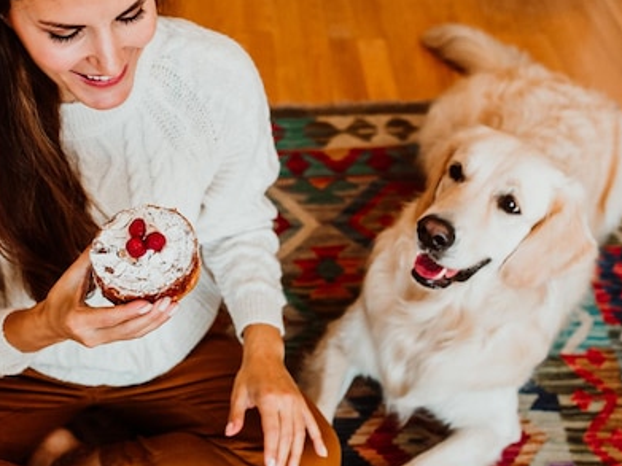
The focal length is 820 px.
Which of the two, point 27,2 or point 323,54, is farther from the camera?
point 323,54

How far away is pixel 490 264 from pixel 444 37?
3.74ft

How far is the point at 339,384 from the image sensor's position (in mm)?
1562

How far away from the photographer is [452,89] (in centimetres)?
198

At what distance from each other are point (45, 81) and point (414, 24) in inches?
67.4

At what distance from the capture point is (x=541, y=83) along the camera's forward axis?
1801mm

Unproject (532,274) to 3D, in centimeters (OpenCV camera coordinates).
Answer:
(37, 7, 137)

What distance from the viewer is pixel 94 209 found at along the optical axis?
1.16 m

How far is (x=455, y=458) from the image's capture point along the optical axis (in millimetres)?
1471

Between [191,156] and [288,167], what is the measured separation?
2.87 ft

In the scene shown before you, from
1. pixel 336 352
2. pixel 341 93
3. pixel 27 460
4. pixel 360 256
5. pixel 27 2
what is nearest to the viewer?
pixel 27 2

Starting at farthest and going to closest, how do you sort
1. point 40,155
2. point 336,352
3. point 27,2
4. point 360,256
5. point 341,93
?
point 341,93 > point 360,256 > point 336,352 > point 40,155 > point 27,2

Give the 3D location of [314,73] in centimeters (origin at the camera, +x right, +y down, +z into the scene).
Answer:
(1, -45, 232)

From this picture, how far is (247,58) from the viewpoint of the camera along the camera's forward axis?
122 cm

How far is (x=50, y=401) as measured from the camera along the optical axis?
4.17 ft

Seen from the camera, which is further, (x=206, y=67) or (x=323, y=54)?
(x=323, y=54)

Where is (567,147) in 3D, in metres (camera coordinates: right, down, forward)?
(0.51, -0.17, 1.64)

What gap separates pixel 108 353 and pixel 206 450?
8.2 inches

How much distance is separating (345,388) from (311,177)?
2.02 ft

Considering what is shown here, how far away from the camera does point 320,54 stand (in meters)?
2.39

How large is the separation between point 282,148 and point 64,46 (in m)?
1.20

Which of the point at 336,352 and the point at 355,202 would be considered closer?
the point at 336,352

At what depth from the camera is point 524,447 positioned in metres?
1.60
